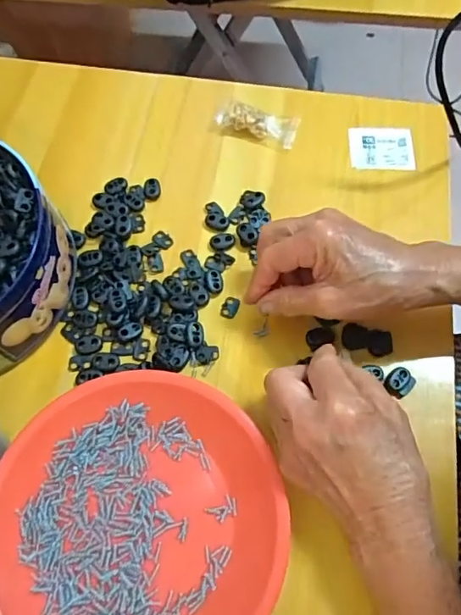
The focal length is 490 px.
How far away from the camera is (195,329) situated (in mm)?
386

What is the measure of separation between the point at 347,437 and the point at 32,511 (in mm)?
216

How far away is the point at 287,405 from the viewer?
311 millimetres

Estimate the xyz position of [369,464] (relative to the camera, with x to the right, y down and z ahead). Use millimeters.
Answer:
(80, 90, 283)

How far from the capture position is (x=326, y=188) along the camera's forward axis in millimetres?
456

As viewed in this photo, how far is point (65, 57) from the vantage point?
1.111m

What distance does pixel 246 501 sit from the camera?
1.105 ft

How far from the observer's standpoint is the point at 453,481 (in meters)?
0.351

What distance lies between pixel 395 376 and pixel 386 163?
0.210 meters

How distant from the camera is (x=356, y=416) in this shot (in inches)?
11.21

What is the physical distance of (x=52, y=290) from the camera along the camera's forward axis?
14.85 inches

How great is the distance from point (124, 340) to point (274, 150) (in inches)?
9.02

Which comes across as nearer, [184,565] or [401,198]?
[184,565]

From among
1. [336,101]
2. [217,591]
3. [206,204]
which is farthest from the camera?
[336,101]

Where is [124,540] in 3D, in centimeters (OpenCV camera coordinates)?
(-7.1, 15.6, 33.0)

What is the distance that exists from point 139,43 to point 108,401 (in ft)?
3.359

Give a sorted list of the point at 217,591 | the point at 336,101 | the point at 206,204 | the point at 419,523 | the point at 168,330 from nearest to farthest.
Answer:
the point at 419,523
the point at 217,591
the point at 168,330
the point at 206,204
the point at 336,101

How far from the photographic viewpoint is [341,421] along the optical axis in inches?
11.13

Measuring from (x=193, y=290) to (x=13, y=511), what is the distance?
20.5 cm

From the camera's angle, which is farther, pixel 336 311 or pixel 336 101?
pixel 336 101

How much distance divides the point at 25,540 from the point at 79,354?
0.435 ft

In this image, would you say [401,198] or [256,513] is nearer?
[256,513]

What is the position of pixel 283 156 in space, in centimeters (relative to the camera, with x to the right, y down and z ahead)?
(5.0, -14.3, 46.6)
